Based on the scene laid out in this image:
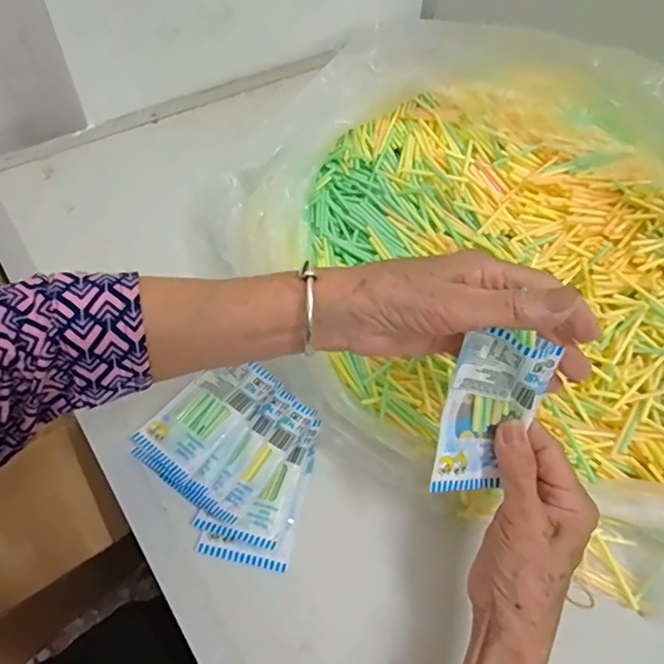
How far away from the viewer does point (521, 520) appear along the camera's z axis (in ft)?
0.977

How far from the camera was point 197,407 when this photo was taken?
0.420m

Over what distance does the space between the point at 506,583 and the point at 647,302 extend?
26.4cm

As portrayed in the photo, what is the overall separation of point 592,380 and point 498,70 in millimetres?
292

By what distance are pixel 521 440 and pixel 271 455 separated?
0.180m

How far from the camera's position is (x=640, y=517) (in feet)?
1.236

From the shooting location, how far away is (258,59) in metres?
0.684

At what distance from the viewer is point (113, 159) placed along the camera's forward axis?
612mm

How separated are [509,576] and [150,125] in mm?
607

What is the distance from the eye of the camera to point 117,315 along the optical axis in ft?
0.947

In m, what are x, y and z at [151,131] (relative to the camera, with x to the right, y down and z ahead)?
(-0.216, -0.241, 0.645)

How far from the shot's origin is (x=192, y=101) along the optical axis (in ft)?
2.188

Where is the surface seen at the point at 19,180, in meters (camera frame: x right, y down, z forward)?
(-0.334, -0.162, 0.574)

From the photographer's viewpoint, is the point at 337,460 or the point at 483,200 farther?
the point at 483,200

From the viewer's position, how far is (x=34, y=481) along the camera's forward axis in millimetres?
528

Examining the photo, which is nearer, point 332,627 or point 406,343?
point 406,343

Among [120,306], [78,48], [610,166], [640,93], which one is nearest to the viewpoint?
[120,306]

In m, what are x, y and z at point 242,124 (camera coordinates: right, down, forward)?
(-0.112, -0.258, 0.670)

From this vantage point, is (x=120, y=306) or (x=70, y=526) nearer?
(x=120, y=306)

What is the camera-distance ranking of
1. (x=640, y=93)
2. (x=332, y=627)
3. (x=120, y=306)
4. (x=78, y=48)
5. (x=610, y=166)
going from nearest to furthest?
(x=120, y=306) → (x=332, y=627) → (x=640, y=93) → (x=610, y=166) → (x=78, y=48)

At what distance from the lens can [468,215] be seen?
489mm

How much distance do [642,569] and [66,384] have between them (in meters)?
0.410

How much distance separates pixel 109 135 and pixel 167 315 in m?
0.432
